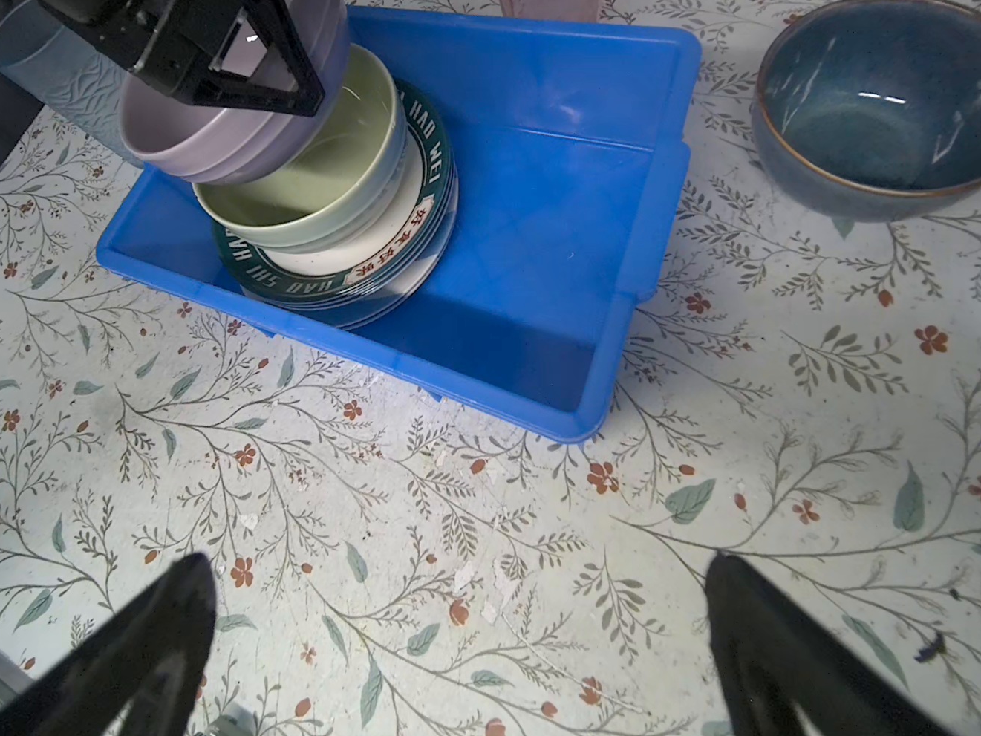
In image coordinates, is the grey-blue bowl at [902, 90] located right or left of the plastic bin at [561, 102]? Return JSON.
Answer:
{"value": "right"}
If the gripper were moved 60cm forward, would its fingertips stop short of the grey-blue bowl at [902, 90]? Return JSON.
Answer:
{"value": false}
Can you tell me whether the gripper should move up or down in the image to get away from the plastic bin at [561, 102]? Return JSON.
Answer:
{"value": "down"}
